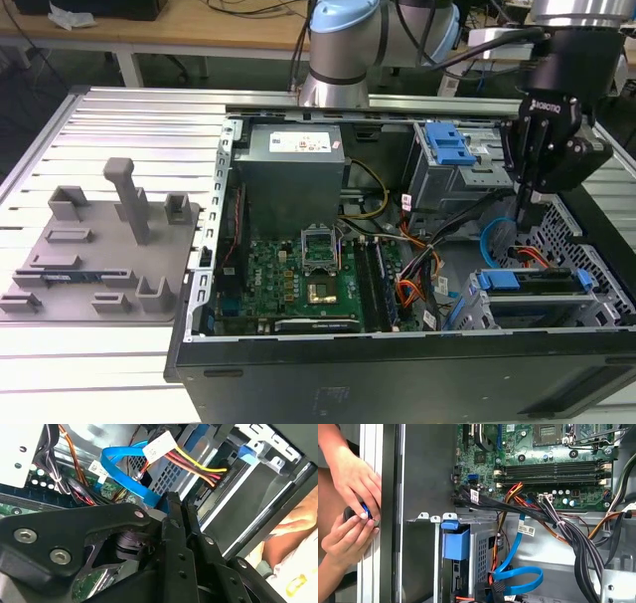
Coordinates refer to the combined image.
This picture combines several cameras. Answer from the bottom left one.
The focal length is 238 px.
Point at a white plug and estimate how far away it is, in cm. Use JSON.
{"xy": [163, 443], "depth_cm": 17.2}
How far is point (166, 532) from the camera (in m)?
0.113
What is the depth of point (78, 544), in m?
0.077
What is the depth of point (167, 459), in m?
0.232
